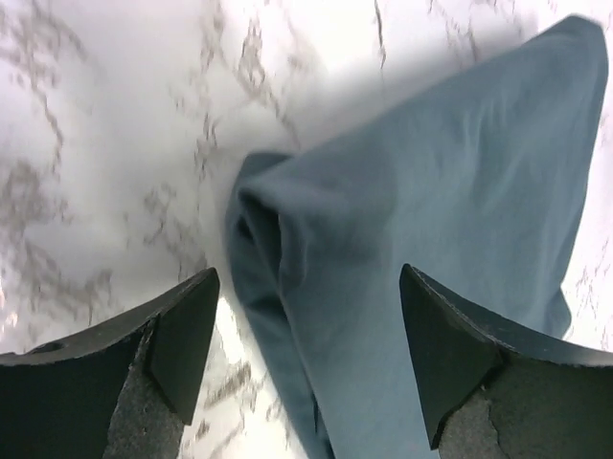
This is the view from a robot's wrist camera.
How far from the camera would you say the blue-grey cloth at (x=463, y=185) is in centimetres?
21.1 cm.
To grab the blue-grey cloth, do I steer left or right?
Right.
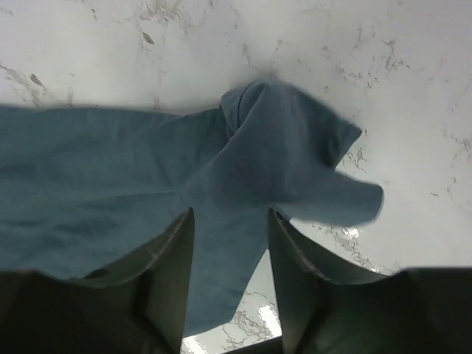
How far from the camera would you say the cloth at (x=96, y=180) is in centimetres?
31.5 cm.
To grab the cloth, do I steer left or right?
Left.
